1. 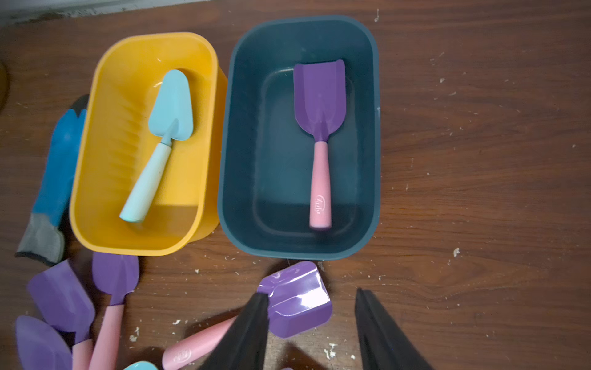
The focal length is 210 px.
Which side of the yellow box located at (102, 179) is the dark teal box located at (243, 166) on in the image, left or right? right
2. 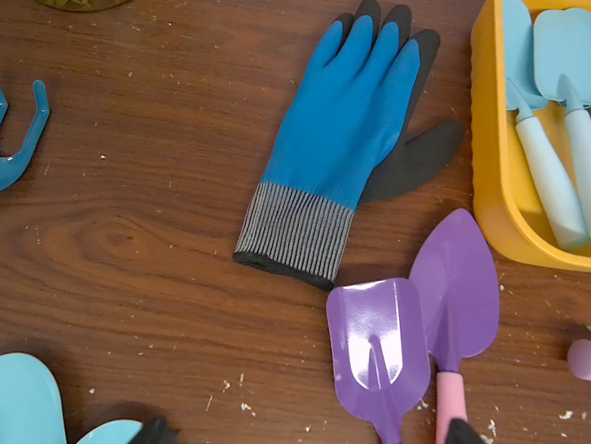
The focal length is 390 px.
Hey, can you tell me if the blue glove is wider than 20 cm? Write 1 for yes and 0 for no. 0
